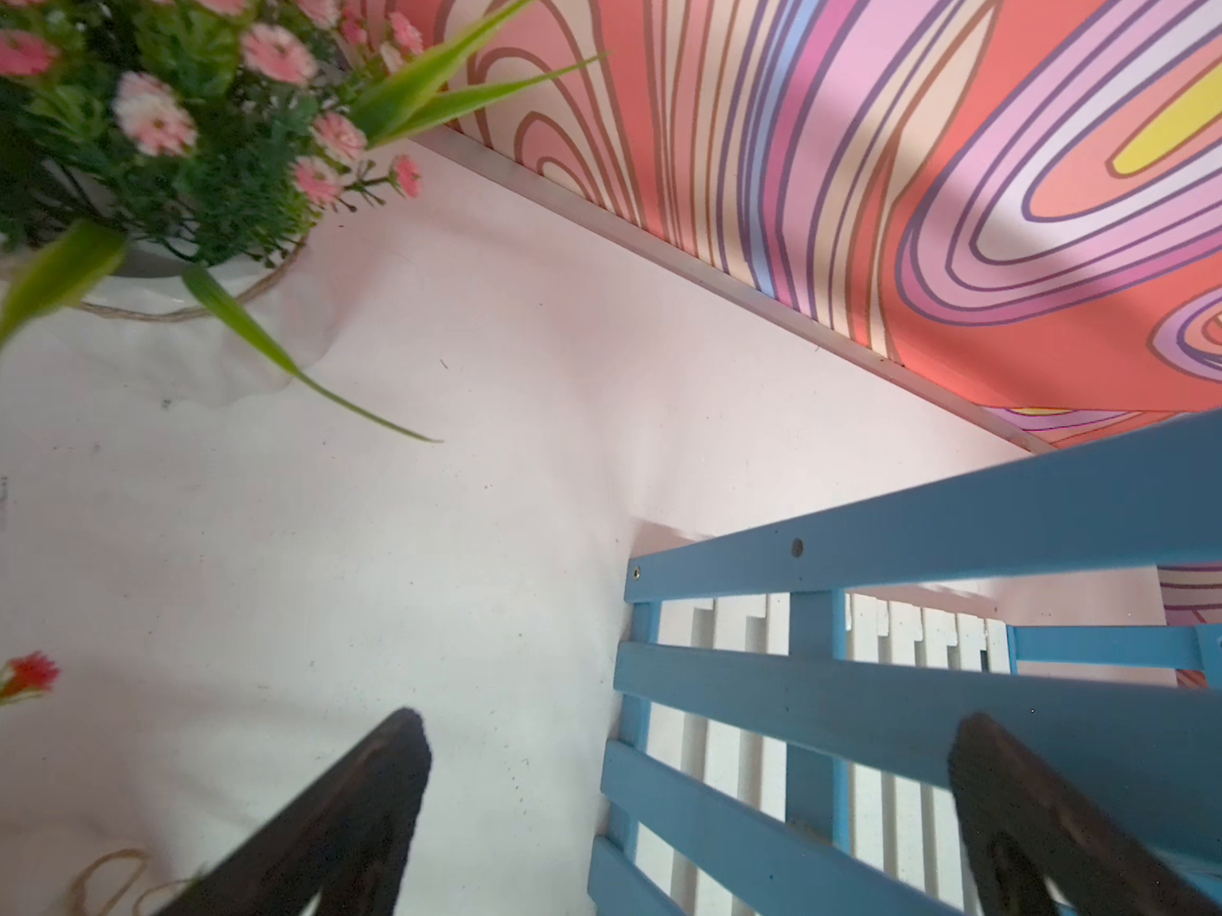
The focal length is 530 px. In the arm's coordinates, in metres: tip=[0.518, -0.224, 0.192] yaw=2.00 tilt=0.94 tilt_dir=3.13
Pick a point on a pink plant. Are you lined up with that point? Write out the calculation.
Pink plant: pixel (278, 56)
Where the gripper would land if lowered straight down: (484, 686)
Error right in the image ≈ -0.083 m
Error up in the image ≈ 0.110 m
Image right, in the arm's axes = (cos(yaw), sin(yaw)) = (cos(2.00), sin(2.00)) = (-0.416, 0.909)
Image up, in the arm's axes = (-sin(yaw), cos(yaw)) = (-0.909, -0.416)
Move = error right × image right + error up × image up = -0.083 × (-0.416, 0.909) + 0.110 × (-0.909, -0.416) = (-0.065, -0.121) m
Target = tip + move = (0.518, -0.224) + (-0.065, -0.121) = (0.453, -0.345) m
Distance to move = √((-0.065)² + (-0.121)²) = 0.137 m
Lined up (within 0.02 m)? 0.137 ≥ 0.02, so no
